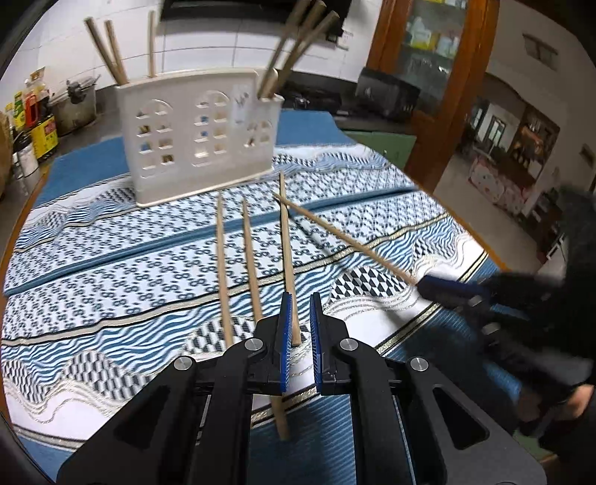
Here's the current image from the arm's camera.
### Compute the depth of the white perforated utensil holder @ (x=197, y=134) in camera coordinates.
Close to 8.1 inches.

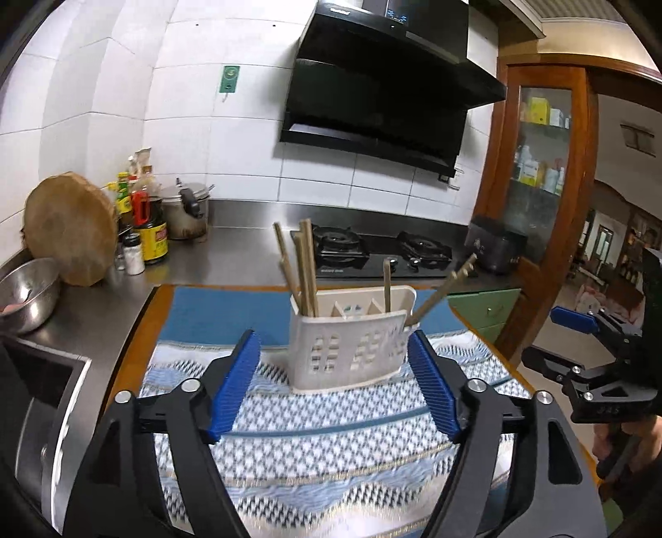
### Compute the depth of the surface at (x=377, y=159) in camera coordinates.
Close to 44.1 inches.

